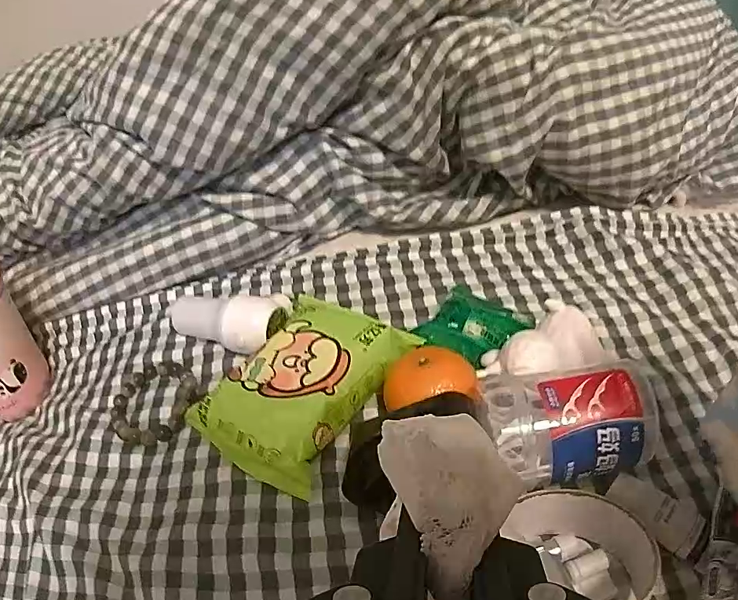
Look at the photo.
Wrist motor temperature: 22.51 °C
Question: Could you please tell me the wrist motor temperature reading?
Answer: It is 22.51 °C.

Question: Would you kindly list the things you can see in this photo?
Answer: I can see a checked duvet and sheet, a beaded bracelet, a white bottle-like item, a light green packet, a dark green packet, an orange fruit, garlic-like bulbs, a clear plastic container with a red and blue label, a white bowl and part of a pink container.

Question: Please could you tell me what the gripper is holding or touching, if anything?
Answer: There is a pale, rough-looking piece of something at the gripper's jaws, which it seems to be holding, though I can't tell what it is.

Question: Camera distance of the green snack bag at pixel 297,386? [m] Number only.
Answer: 0.275

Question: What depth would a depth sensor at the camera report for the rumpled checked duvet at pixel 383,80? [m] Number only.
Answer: 0.389

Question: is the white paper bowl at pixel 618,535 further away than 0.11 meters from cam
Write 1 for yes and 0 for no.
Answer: 1

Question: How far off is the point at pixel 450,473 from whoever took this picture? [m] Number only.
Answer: 0.098

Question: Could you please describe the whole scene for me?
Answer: A mix of small items is spread out on a black-and-white checked sheet, with a rumpled duvet in a similar pattern behind them. Most of the items are clustered towards the middle and right, and the robot's dark gripper reaches in from the bottom.

